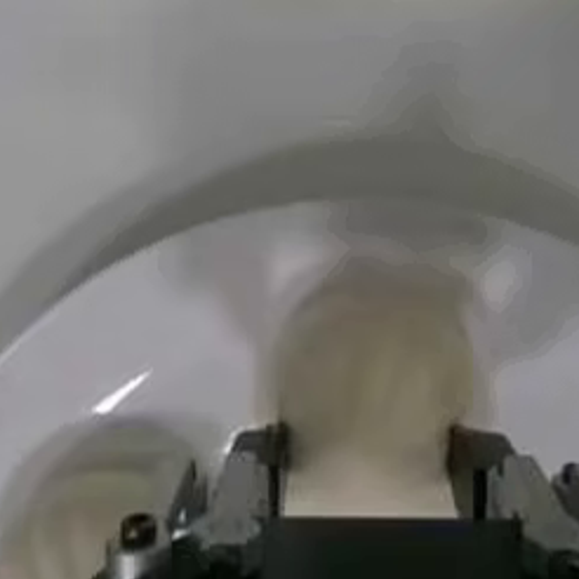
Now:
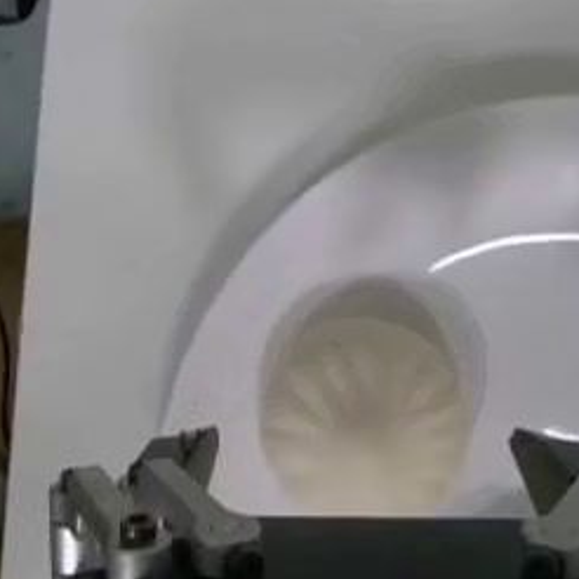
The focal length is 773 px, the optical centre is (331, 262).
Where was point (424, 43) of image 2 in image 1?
[194, 121]
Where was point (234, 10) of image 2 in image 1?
out of view
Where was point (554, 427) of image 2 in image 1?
out of view
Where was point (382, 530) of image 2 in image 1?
on the gripper
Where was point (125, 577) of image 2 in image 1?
on the gripper
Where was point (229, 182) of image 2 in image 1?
out of view
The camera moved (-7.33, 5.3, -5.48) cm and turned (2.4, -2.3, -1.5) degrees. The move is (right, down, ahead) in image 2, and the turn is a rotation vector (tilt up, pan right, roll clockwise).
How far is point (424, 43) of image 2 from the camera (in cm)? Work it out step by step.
In image 1: (194, 121)
Lens distortion: small
Without the rotation = (194, 121) rotated by (-2.4, 2.3, 1.5) degrees = (230, 152)
Shift in x = 230 - 424 = -194 px
Pixels from centre = 230 - 331 = -101 px
Depth = (focal length × move right - pixels from centre × move ahead) / shift = (773 × (-7.33) - (-101) × (-5.48)) / (-194) = (-5666.09 - 553.48) / (-194) = -6219.57 / (-194) = 32.1 cm
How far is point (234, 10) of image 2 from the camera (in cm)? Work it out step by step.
In image 1: out of view, so can't triangulate
Depth by eye ≈ 32.6 cm
